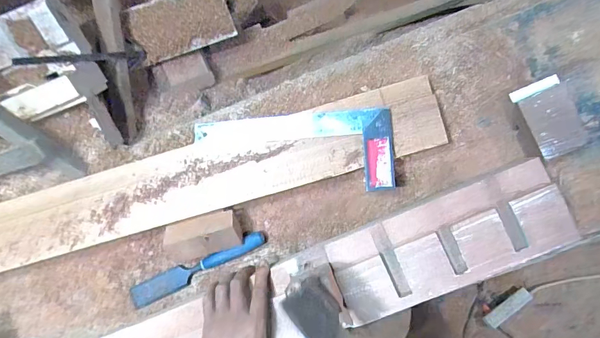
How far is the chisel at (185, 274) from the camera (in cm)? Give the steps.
Edge pixels: (131, 299), (266, 237)
Physical span ≈ 24.5 cm
Span in pixels = √((266 − 131)² + (299 − 237)²) = 149 px
Focal length ≈ 370 px
Depth = focal length × physical span / span in pixels = 370 × 24.5 / 149 = 60.8 cm
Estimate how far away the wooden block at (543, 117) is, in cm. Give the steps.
Edge pixels: (534, 82), (565, 154)
Physical span ≈ 11.8 cm
Span in pixels = √((565 − 534)² + (154 − 82)²) = 78 px
Depth = focal length × physical span / span in pixels = 370 × 11.8 / 78 = 56.0 cm
